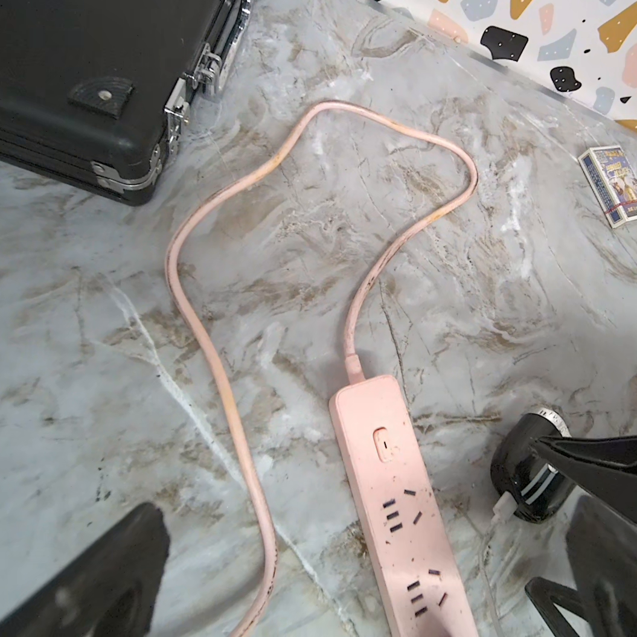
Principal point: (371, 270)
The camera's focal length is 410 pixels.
where's the pink power strip relative to the fingertips? xyz in cm, axes x right, y down, z forward Answer: 3.0, 10.4, 13.3
